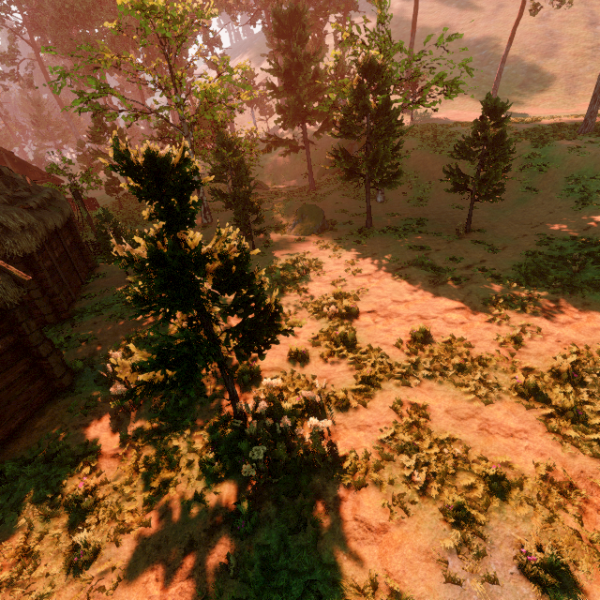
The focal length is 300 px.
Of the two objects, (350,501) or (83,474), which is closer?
(350,501)

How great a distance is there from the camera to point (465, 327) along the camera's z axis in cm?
944

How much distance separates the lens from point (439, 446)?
20.3 ft

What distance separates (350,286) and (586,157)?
18312 millimetres

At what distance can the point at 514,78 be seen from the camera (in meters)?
40.0

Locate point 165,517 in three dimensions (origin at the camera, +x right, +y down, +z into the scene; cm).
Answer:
(-255, 414, 570)

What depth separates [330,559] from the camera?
484 cm

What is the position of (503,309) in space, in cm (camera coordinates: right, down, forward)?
(681, 33, 1002)

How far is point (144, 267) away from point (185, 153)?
6.58ft

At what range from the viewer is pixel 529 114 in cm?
3172

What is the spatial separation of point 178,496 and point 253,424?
6.43 feet

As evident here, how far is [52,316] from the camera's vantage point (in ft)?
39.5

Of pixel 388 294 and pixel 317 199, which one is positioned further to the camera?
pixel 317 199

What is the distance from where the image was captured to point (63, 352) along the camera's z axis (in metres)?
10.5

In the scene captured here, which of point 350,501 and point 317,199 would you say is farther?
point 317,199

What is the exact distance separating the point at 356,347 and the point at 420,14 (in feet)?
279

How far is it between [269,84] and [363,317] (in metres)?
25.9

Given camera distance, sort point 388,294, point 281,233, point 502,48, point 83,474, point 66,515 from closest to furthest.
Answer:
1. point 66,515
2. point 83,474
3. point 388,294
4. point 281,233
5. point 502,48

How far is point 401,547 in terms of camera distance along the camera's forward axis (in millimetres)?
4859

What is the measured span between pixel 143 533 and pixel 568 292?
14.0 metres

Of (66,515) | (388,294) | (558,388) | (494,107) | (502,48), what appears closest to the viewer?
(66,515)

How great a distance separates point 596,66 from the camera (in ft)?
122

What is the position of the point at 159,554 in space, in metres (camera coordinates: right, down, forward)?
(-2.41, 4.38, 5.17)
